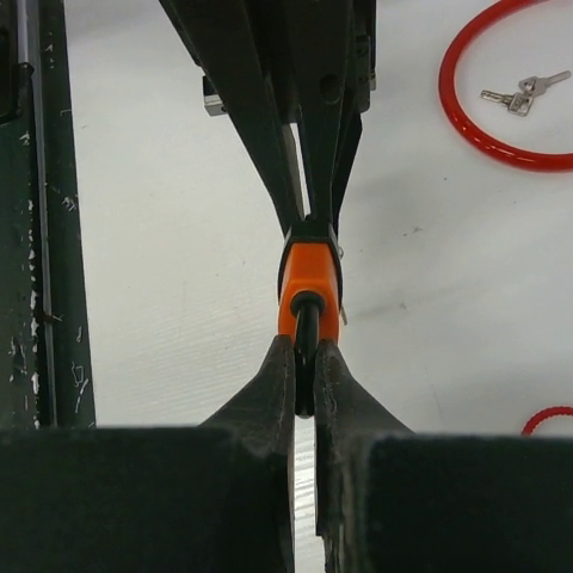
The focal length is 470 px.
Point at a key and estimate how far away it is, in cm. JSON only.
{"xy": [518, 104], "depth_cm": 36.9}
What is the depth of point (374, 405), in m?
0.091
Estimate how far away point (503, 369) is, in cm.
31.0
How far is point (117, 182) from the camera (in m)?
0.407
